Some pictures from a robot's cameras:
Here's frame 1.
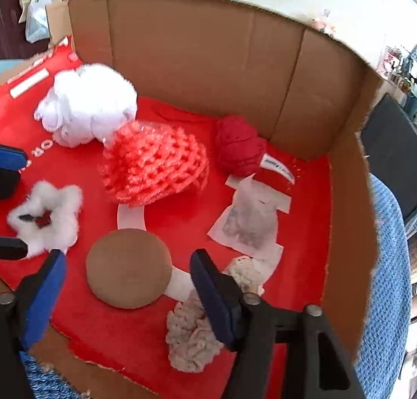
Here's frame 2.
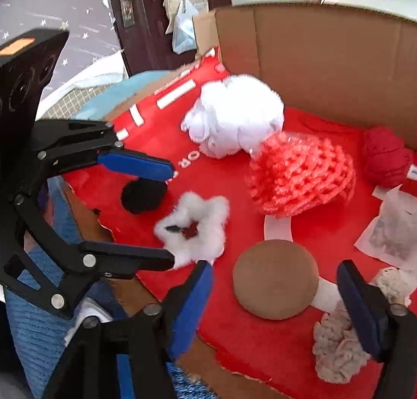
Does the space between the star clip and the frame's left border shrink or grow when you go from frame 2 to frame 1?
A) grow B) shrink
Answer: B) shrink
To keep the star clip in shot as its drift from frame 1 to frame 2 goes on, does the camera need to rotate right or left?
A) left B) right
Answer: B) right
